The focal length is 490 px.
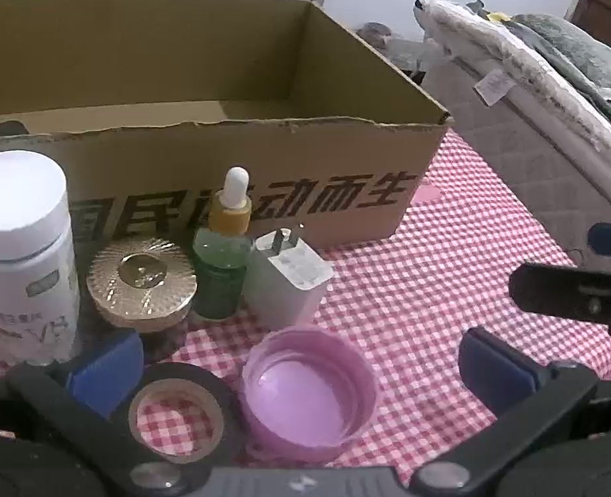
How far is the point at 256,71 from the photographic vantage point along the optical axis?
44.9cm

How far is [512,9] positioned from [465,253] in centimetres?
263.1

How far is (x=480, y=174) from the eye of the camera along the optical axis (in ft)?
1.63

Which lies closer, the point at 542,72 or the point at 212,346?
the point at 212,346

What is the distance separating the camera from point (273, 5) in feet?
1.34

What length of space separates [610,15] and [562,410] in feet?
10.79

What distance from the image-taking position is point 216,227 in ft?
0.79

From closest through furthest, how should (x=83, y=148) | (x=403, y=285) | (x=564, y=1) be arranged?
(x=83, y=148), (x=403, y=285), (x=564, y=1)

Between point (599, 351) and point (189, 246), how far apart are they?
1.070 ft

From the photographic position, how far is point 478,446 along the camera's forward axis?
6.9 cm

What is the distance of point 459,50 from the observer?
79.0 centimetres

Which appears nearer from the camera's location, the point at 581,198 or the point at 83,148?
the point at 83,148

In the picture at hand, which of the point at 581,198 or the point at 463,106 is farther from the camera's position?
the point at 463,106

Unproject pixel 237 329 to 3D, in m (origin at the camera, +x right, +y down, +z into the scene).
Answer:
(-0.040, 0.047, 0.284)

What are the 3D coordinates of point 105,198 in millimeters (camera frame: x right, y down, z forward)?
(-100, -24, 231)

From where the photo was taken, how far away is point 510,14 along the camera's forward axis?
2410mm

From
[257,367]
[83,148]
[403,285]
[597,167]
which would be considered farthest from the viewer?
[597,167]

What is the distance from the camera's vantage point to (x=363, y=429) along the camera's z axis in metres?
0.24

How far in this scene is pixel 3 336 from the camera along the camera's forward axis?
7.76 inches

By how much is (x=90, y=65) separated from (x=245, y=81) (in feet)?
0.49

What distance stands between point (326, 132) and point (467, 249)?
7.75 inches

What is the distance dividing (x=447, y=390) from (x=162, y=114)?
32.8cm

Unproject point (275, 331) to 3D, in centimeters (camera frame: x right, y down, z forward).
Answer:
(-1.7, 4.9, 28.7)
